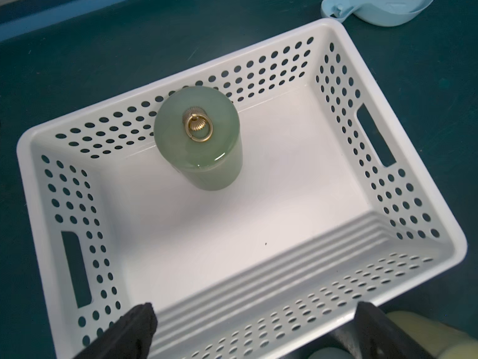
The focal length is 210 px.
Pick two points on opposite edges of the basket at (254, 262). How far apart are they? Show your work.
True span ≈ 33.5 cm
Edge pixels: (43, 284), (412, 145)
Span in the image = √((412 − 43)² + (284 − 145)²) = 394 px
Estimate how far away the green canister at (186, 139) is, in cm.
18.0
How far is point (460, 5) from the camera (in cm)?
32.2
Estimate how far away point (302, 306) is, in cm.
21.1
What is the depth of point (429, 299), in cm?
24.3
